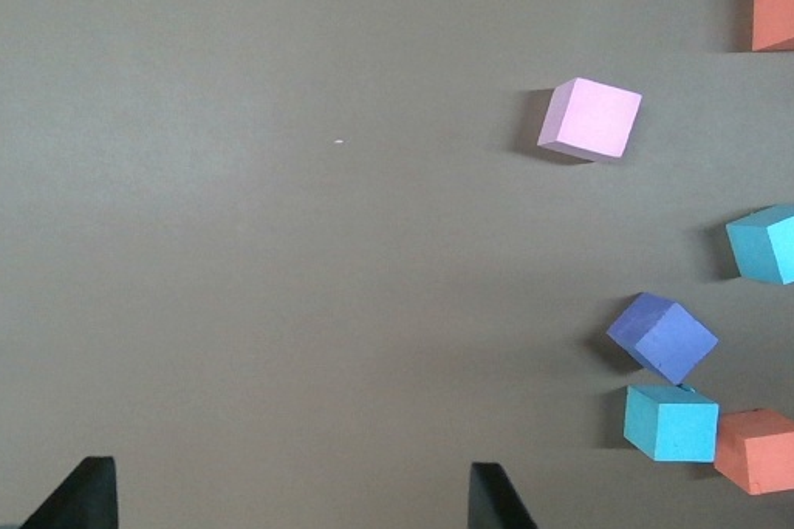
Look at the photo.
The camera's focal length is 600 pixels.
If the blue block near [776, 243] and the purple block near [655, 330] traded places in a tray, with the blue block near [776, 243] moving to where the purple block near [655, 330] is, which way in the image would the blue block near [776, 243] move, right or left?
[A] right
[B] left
B
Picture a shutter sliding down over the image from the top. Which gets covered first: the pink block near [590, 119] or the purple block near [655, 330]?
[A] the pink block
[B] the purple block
A
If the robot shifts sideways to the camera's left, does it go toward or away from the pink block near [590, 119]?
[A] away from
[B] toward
A
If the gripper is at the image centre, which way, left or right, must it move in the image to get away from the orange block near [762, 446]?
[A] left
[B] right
A
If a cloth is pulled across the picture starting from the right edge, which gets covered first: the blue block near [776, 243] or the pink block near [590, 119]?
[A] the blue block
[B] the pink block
A
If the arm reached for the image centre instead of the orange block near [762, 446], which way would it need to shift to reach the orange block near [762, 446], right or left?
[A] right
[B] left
A
